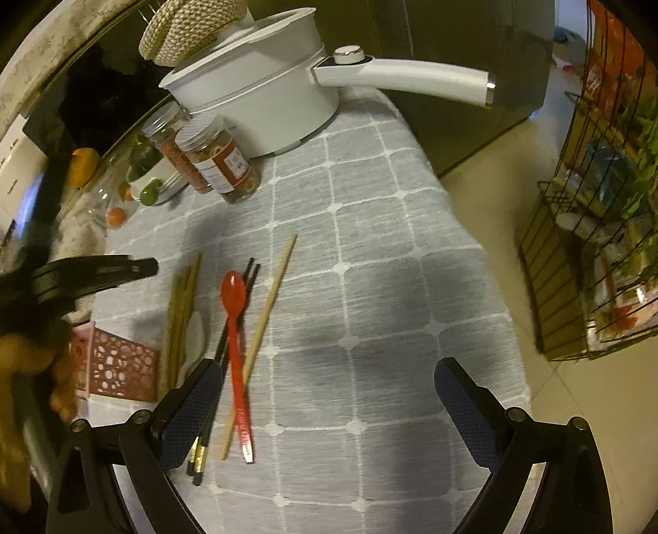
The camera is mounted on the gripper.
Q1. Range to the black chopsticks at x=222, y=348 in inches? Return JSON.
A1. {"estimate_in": 9.2}

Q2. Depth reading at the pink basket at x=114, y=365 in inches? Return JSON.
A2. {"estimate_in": 7.4}

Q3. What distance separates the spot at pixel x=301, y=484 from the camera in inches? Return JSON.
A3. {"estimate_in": 6.2}

